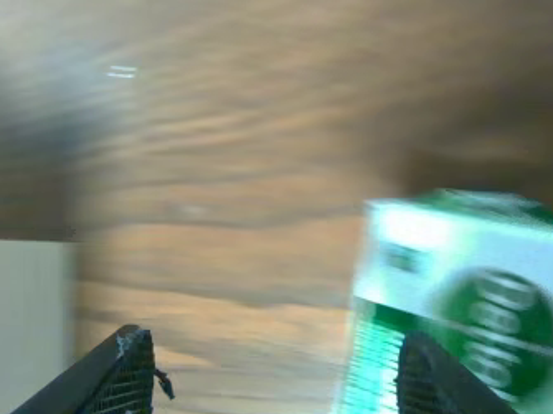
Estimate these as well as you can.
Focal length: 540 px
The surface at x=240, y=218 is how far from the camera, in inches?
7.2
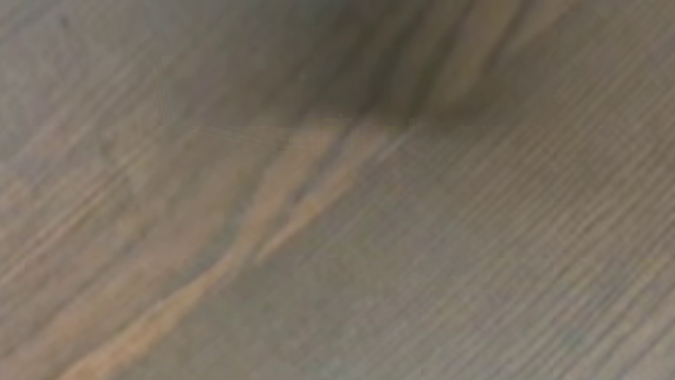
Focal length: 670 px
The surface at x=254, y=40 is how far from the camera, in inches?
14.0
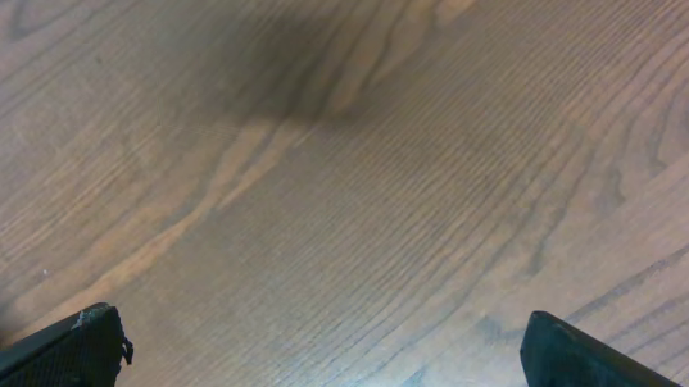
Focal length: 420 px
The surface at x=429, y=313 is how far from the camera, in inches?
11.7
